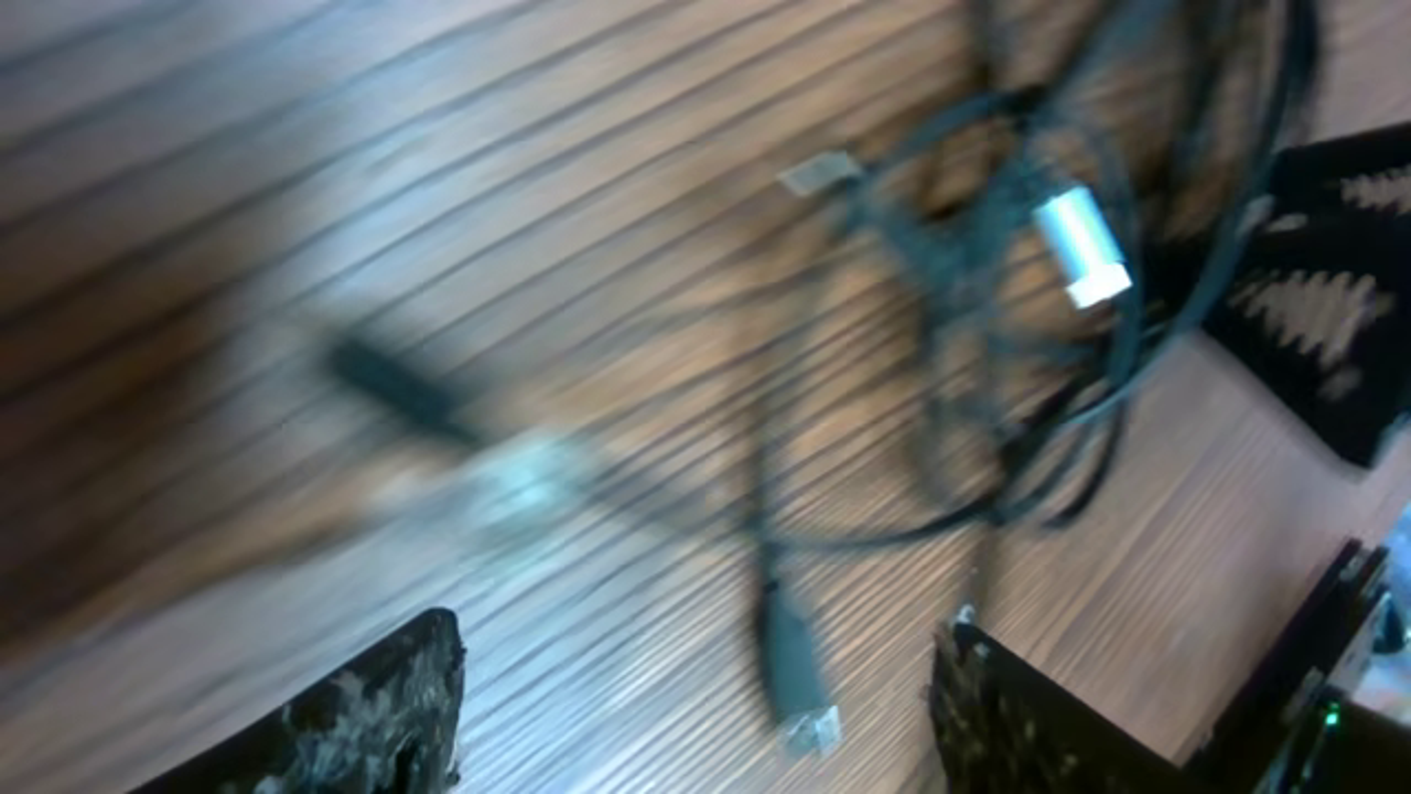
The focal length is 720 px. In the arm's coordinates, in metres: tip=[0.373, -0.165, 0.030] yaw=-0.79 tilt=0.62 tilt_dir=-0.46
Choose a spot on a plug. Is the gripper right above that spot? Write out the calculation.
Plug: pixel (796, 691)
Going straight down, the gripper lands at: (572, 536)
Gap right in the image ≈ 0.057 m
Gap up in the image ≈ -0.058 m
Image right, in the arm's axes = (cos(yaw), sin(yaw)) = (cos(-0.79), sin(-0.79)) = (0.704, -0.710)
Image up, in the arm's axes = (-sin(yaw), cos(yaw)) = (0.710, 0.704)
Move = gap right · image right + gap up · image up = 0.057 · (0.704, -0.710) + (-0.058) · (0.710, 0.704) = (-0.001, -0.081) m
Goal = tip + move = (0.373, -0.165) + (-0.001, -0.081) = (0.372, -0.246) m
Distance to move = √((-0.001)² + (-0.081)²) = 0.081 m
Lined up (within 0.02 m)? 0.081 ≥ 0.02, so no
